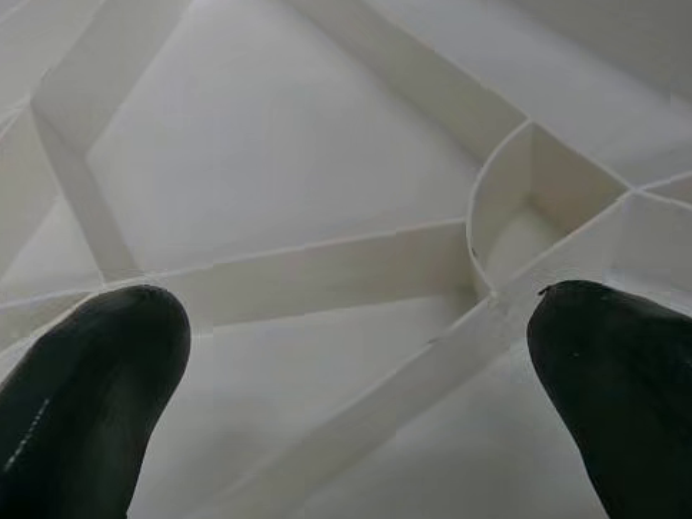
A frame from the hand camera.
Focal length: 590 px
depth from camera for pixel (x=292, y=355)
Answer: 15.7 cm.
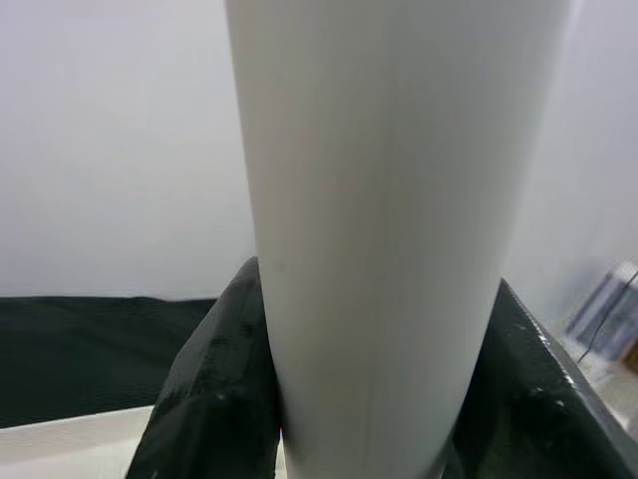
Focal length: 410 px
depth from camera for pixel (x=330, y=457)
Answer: 6.4 cm.
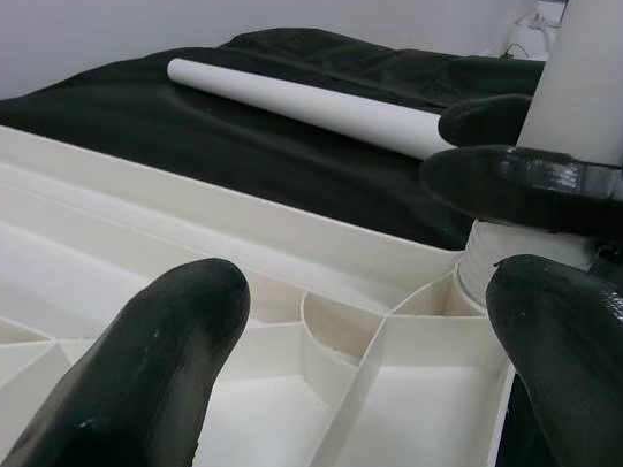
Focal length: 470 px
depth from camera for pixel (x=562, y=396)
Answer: 7.1 cm.
